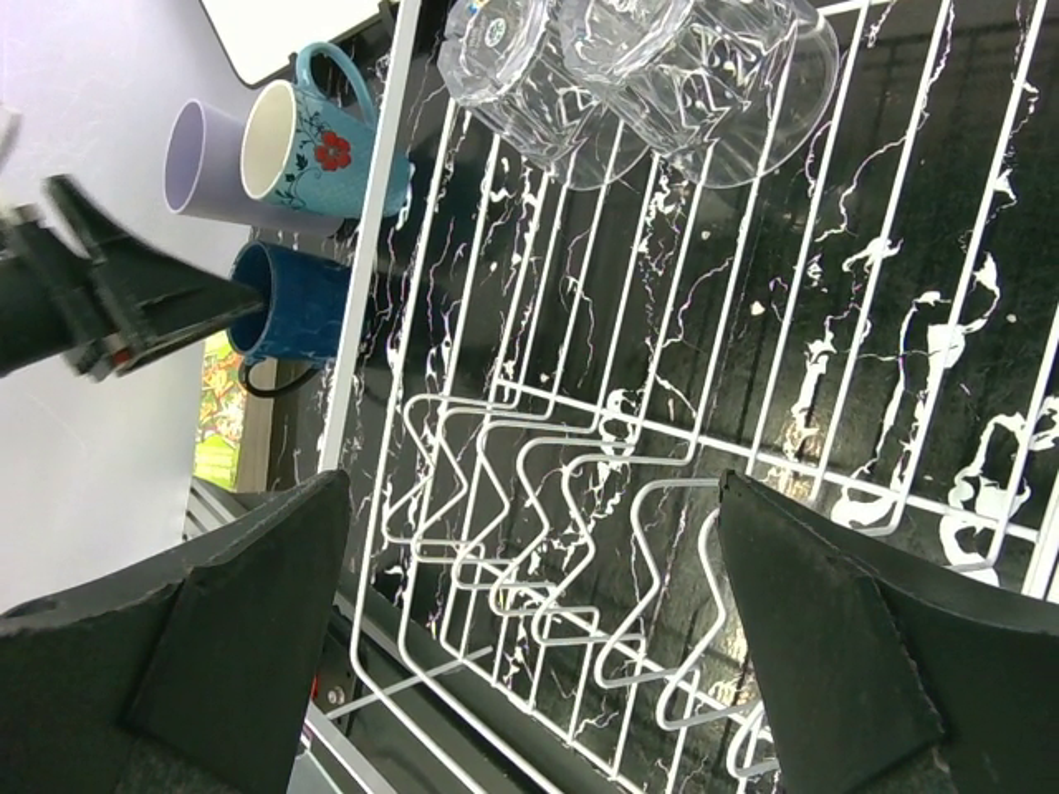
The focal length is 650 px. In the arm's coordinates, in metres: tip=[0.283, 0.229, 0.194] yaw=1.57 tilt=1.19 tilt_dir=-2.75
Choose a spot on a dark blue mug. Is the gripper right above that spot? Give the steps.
Dark blue mug: pixel (303, 288)
Spot straight below the gripper: (821, 495)
Gap right in the image ~ -0.342 m
Gap up in the image ~ 0.161 m
Image right, in the arm's axes = (cos(yaw), sin(yaw)) = (cos(1.57), sin(1.57)) = (0.001, 1.000)
Image up, in the arm's axes = (-sin(yaw), cos(yaw)) = (-1.000, 0.001)
Move = gap right * image right + gap up * image up = -0.342 * (0.001, 1.000) + 0.161 * (-1.000, 0.001) = (-0.161, -0.342) m
New position = tip + move = (0.283, 0.229) + (-0.161, -0.342) = (0.122, -0.113) m
Distance to move = sqrt((-0.161)**2 + (-0.342)**2) = 0.378 m
Lined up (within 0.02 m)? 0.378 >= 0.02, so no
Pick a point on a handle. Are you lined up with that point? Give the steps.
Handle: pixel (321, 48)
Spot straight below the gripper: (821, 495)
Gap right in the image ~ -0.289 m
Gap up in the image ~ 0.322 m
Image right, in the arm's axes = (cos(yaw), sin(yaw)) = (cos(1.57), sin(1.57)) = (0.001, 1.000)
Image up, in the arm's axes = (-sin(yaw), cos(yaw)) = (-1.000, 0.001)
Move = gap right * image right + gap up * image up = -0.289 * (0.001, 1.000) + 0.322 * (-1.000, 0.001) = (-0.322, -0.289) m
New position = tip + move = (0.283, 0.229) + (-0.322, -0.289) = (-0.039, -0.060) m
Distance to move = sqrt((-0.322)**2 + (-0.289)**2) = 0.433 m
Lined up (within 0.02 m)? 0.433 >= 0.02, so no
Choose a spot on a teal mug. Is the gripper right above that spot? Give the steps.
Teal mug: pixel (306, 149)
Spot straight below the gripper: (821, 495)
Gap right in the image ~ -0.274 m
Gap up in the image ~ 0.231 m
Image right, in the arm's axes = (cos(yaw), sin(yaw)) = (cos(1.57), sin(1.57)) = (0.001, 1.000)
Image up, in the arm's axes = (-sin(yaw), cos(yaw)) = (-1.000, 0.001)
Move = gap right * image right + gap up * image up = -0.274 * (0.001, 1.000) + 0.231 * (-1.000, 0.001) = (-0.231, -0.274) m
New position = tip + move = (0.283, 0.229) + (-0.231, -0.274) = (0.052, -0.045) m
Distance to move = sqrt((-0.231)**2 + (-0.274)**2) = 0.358 m
Lined up (within 0.02 m)? 0.358 >= 0.02, so no
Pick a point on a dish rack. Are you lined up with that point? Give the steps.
Dish rack: pixel (490, 525)
Spot straight below the gripper: (821, 495)
Gap right in the image ~ -0.207 m
Gap up in the image ~ -0.014 m
Image right, in the arm's axes = (cos(yaw), sin(yaw)) = (cos(1.57), sin(1.57)) = (0.001, 1.000)
Image up, in the arm's axes = (-sin(yaw), cos(yaw)) = (-1.000, 0.001)
Move = gap right * image right + gap up * image up = -0.207 * (0.001, 1.000) + (-0.014) * (-1.000, 0.001) = (0.014, -0.207) m
New position = tip + move = (0.283, 0.229) + (0.014, -0.207) = (0.297, 0.022) m
Distance to move = sqrt(0.014**2 + (-0.207)**2) = 0.207 m
Lined up (within 0.02 m)? 0.207 >= 0.02, so no
